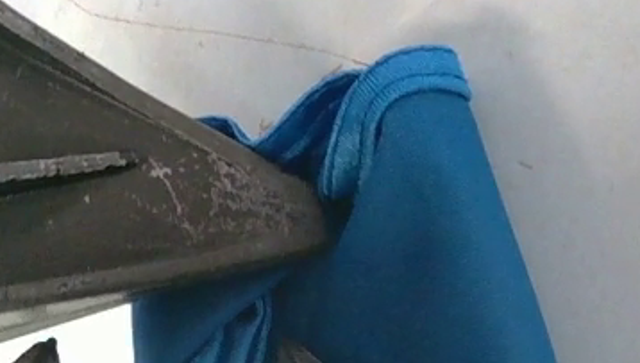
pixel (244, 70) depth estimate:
7.2 inches
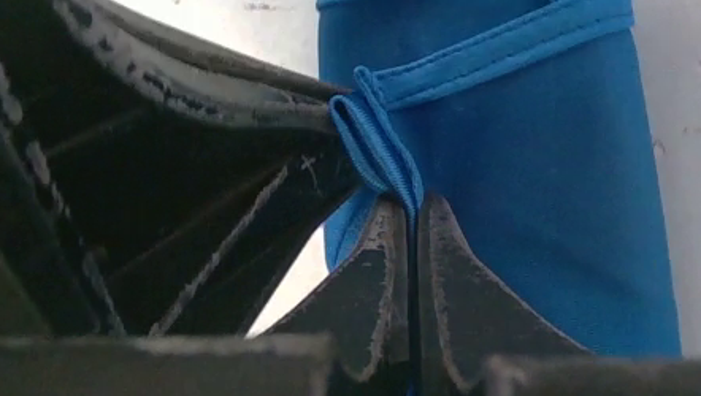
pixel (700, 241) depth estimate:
5.7 inches
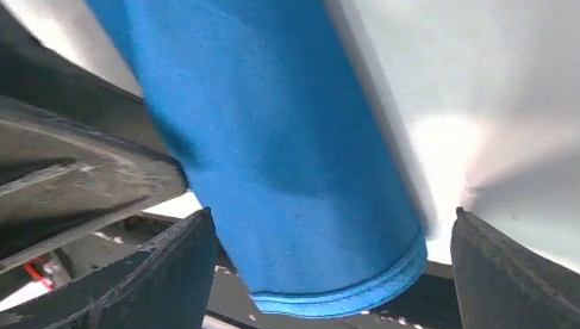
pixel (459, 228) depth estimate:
5.3 inches
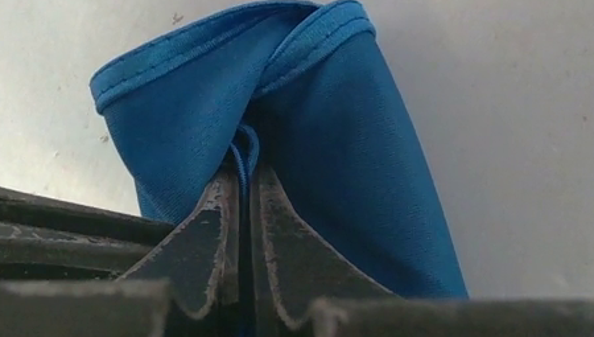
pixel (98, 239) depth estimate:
4.3 inches
